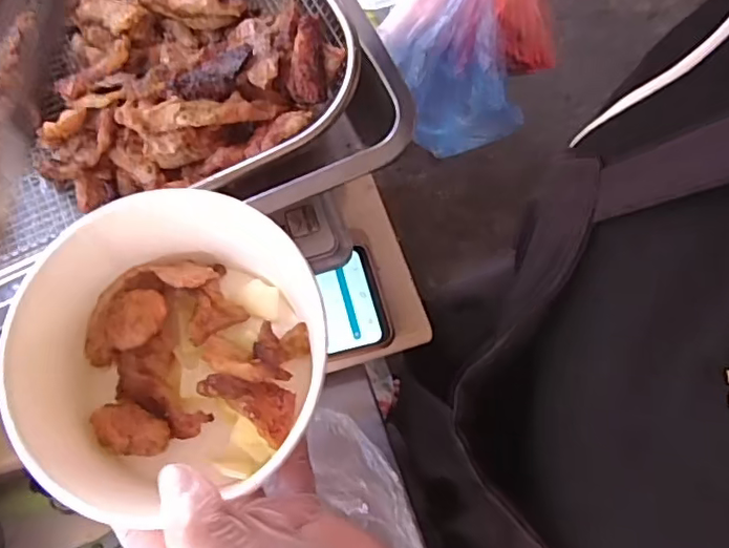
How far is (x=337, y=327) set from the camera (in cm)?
43.9

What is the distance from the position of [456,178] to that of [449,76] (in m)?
0.41

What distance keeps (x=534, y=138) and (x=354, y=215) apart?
148.9cm

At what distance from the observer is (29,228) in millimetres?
359

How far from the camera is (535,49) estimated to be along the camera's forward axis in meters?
1.08

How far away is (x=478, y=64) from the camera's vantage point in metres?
1.05

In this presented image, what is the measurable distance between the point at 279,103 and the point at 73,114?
0.13 m

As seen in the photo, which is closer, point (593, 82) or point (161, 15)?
point (161, 15)

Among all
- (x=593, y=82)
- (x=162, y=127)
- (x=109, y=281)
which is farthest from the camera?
(x=593, y=82)

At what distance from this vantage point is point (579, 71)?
1744 mm

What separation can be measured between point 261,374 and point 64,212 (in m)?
0.19

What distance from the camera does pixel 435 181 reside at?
1475mm

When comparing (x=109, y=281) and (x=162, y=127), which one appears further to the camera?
(x=162, y=127)

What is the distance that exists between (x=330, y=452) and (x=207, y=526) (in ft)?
0.83

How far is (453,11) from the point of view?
100.0cm

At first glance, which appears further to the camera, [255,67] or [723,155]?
[255,67]

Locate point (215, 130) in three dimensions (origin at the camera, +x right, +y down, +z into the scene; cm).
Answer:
(-9.0, -8.6, 34.8)

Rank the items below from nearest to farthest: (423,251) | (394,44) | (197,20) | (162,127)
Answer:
(162,127) → (197,20) → (394,44) → (423,251)

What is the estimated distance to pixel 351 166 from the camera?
1.131 feet

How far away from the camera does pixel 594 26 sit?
1.67 m

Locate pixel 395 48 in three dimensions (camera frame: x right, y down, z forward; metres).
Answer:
(0.050, -0.397, 1.062)

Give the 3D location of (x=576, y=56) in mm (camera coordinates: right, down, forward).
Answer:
(565, -598, 1718)

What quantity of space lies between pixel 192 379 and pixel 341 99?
6.67 inches
